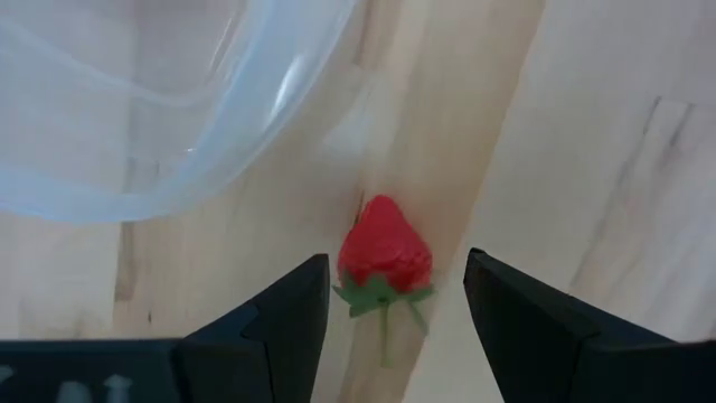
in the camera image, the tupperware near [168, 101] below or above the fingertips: above
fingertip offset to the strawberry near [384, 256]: 3 millimeters left / 3 millimeters up / 3 millimeters forward
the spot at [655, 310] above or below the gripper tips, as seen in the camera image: below
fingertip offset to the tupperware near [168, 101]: 78 millimeters left / 46 millimeters up / 35 millimeters forward
